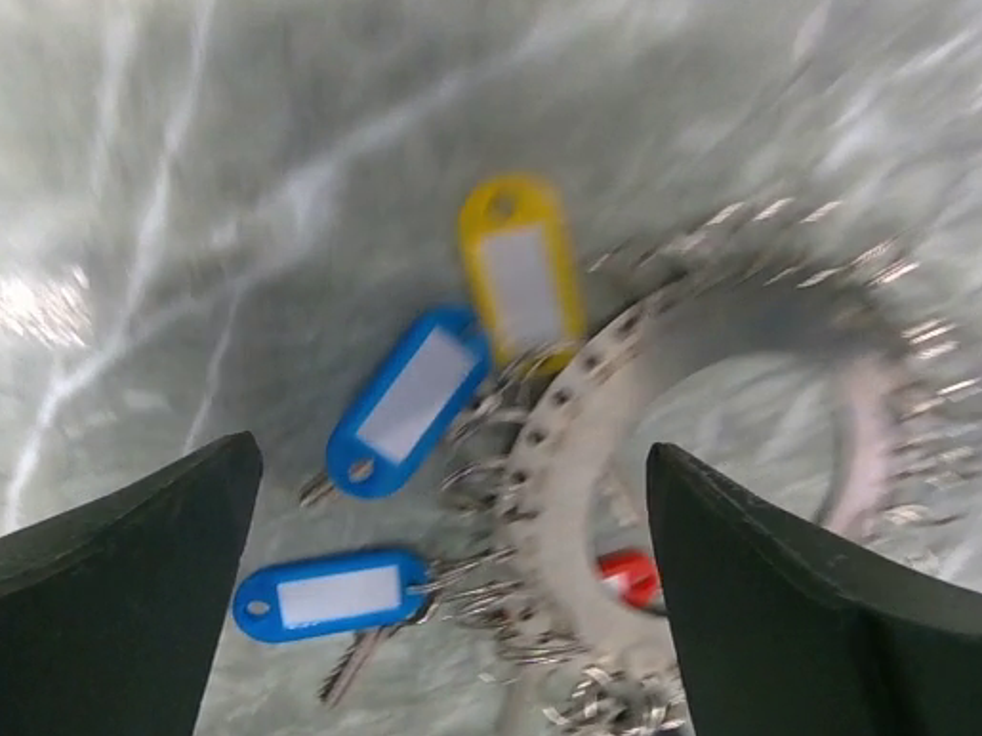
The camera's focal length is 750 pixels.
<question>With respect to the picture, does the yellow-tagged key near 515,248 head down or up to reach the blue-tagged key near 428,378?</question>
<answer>down</answer>
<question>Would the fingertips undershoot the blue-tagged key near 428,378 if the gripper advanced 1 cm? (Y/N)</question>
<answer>Y</answer>
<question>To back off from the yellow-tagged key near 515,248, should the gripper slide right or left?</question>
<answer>left</answer>
